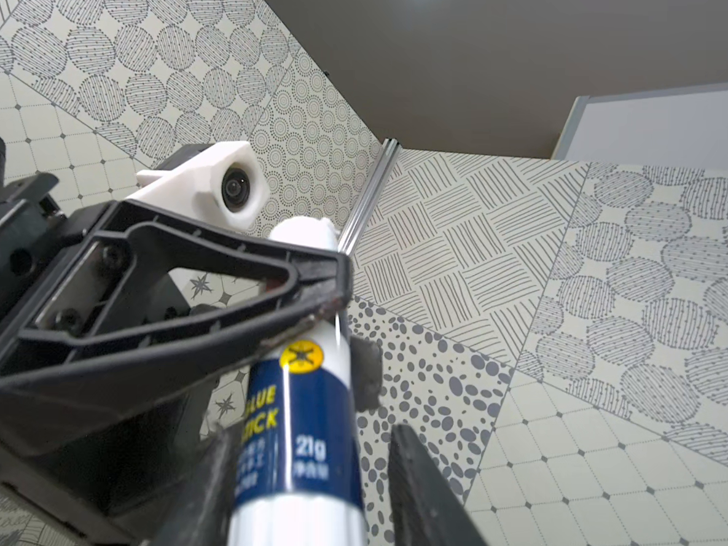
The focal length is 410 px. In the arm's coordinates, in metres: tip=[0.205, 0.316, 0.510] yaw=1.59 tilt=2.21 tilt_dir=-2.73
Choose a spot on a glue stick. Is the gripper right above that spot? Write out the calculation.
Glue stick: pixel (302, 427)
Where the gripper would land: (311, 450)
Error right in the image: about -0.005 m
Error up in the image: about -0.022 m (measured in the arm's xy plane; from this camera angle, the point appears above the landing spot)
Image right, in the arm's axes = (cos(yaw), sin(yaw)) = (cos(1.59), sin(1.59)) = (-0.019, 1.000)
Image up, in the arm's axes = (-sin(yaw), cos(yaw)) = (-1.000, -0.019)
Move = error right * image right + error up * image up = -0.005 * (-0.019, 1.000) + (-0.022) * (-1.000, -0.019) = (0.022, -0.005) m
Goal = tip + move = (0.205, 0.316) + (0.022, -0.005) = (0.227, 0.311) m
Distance to move = sqrt(0.022^2 + (-0.005)^2) = 0.023 m
Lined up (within 0.02 m)? 0.023 >= 0.02, so no
